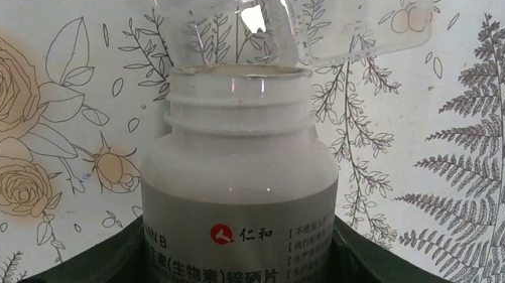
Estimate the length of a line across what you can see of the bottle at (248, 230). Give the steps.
Physical size ≈ 4.6 cm
Edge pixels: (145, 230), (332, 230)
Size in pixels = 332 − 145 = 187 px
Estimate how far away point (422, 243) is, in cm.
19.2
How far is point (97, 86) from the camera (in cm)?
14.7
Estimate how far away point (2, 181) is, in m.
0.157
